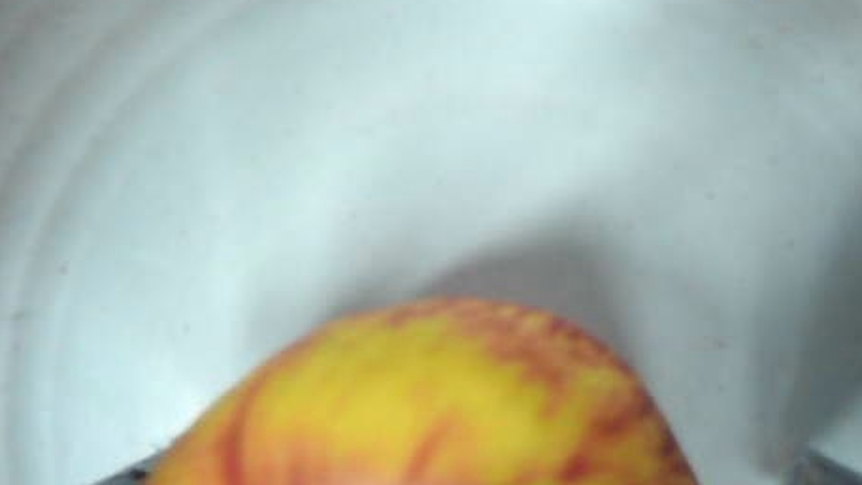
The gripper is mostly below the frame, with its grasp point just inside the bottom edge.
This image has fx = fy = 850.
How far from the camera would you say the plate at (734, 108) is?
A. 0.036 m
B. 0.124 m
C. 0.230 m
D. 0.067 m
B. 0.124 m
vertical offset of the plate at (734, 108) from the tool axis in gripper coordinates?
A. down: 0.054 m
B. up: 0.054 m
B. up: 0.054 m
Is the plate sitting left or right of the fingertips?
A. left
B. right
B. right
